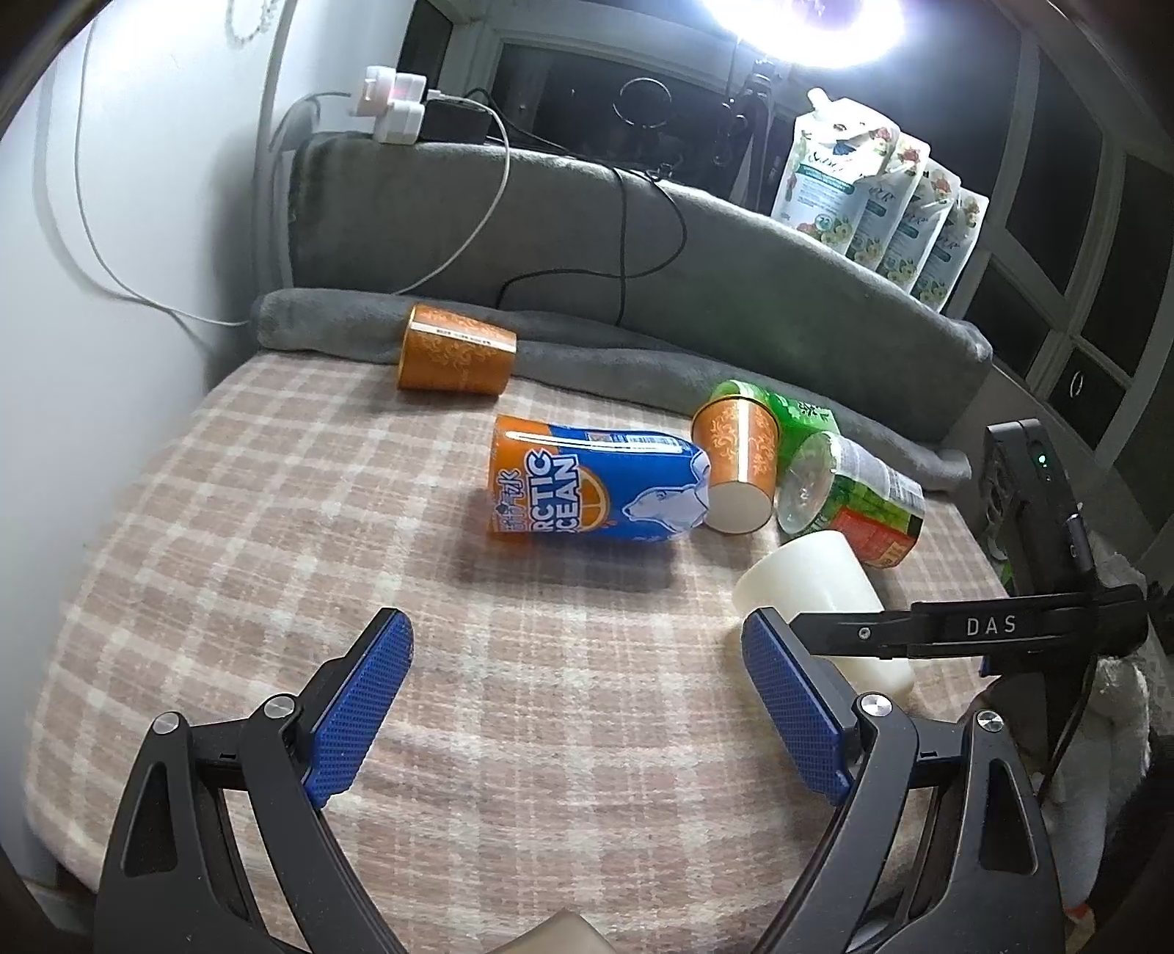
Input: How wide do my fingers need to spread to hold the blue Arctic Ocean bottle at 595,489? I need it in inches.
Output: 2.2
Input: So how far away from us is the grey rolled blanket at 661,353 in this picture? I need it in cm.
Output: 39.0
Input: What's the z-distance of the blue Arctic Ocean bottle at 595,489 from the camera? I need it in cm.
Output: 23.1
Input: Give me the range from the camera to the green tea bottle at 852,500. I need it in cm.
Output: 25.8
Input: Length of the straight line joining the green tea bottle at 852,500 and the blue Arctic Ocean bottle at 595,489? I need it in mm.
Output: 173
